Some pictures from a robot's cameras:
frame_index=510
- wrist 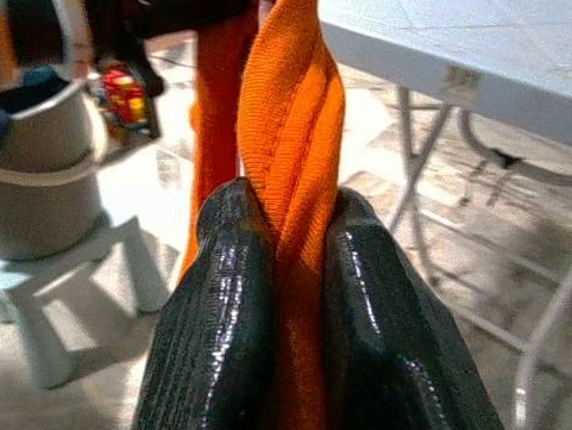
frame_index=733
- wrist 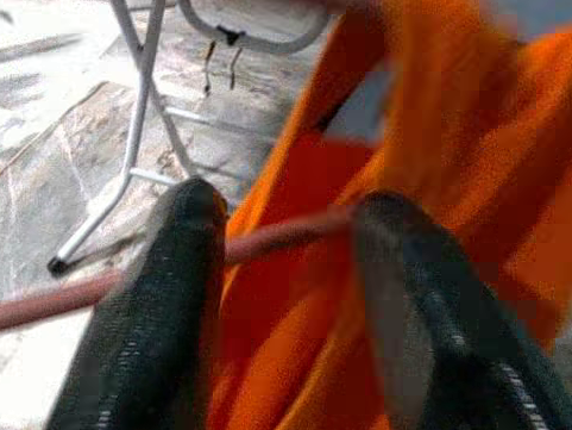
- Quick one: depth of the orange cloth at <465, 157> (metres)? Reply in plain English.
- Estimated at 0.103 m.
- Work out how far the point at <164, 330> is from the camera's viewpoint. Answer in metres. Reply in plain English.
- The point at <164, 330> sits about 0.058 m away.
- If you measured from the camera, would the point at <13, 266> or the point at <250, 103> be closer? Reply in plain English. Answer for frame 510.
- The point at <250, 103>.
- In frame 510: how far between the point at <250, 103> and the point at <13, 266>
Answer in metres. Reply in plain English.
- Approximately 0.909 m.
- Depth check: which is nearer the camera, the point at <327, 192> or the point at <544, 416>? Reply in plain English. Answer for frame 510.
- The point at <327, 192> is closest.
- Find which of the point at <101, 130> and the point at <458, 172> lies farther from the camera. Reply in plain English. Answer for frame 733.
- I'd go with the point at <101, 130>.
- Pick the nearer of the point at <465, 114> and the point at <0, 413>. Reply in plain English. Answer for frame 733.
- The point at <465, 114>, by the look of it.
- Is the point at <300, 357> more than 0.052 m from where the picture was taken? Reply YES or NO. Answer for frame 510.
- YES
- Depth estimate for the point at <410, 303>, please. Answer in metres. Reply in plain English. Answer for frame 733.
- 0.068 m, roughly.
